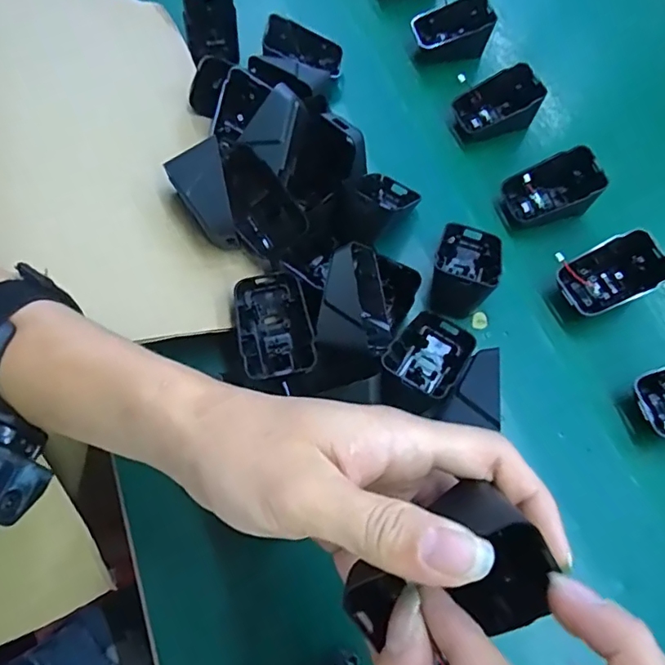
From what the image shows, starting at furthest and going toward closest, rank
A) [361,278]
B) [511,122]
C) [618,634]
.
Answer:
[511,122] > [361,278] > [618,634]

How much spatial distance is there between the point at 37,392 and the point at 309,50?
0.382m

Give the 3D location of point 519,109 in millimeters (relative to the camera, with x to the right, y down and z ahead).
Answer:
(153, -183, 441)

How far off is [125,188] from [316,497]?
282 millimetres

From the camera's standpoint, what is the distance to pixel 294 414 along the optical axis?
192mm

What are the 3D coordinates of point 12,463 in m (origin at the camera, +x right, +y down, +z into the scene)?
(-0.133, 0.055, 0.224)

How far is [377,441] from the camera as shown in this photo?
0.611ft

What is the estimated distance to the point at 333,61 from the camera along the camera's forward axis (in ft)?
1.541

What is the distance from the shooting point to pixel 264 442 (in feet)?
0.600

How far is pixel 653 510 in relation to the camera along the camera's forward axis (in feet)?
1.170

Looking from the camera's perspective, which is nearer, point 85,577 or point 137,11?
point 85,577

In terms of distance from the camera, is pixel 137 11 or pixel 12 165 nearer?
pixel 12 165

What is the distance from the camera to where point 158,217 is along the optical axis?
36.5 cm

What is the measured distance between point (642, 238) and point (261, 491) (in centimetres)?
33.2

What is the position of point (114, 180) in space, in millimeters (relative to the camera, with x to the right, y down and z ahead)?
(-148, -103, 364)

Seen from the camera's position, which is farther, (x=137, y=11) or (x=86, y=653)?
(x=137, y=11)

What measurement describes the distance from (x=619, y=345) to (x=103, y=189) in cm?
37.9

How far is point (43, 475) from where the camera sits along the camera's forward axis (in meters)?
0.241

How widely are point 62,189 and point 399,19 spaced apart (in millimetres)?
358

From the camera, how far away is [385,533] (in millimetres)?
164

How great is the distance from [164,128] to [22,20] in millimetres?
132

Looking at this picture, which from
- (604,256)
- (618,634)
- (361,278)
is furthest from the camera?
(604,256)

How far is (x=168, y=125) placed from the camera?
16.07 inches
